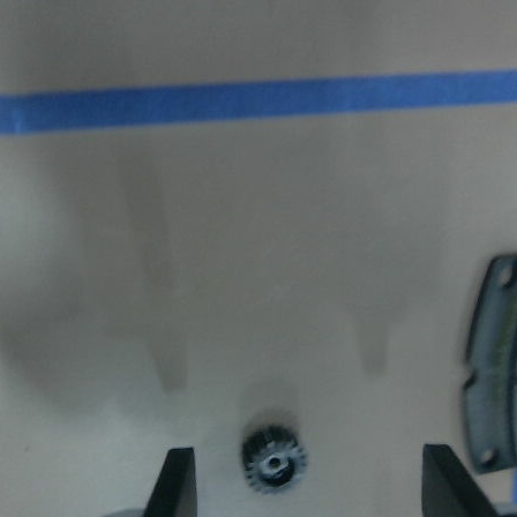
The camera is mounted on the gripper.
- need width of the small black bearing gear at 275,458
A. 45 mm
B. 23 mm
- B. 23 mm
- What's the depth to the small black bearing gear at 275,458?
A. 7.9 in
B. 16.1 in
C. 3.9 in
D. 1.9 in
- A. 7.9 in
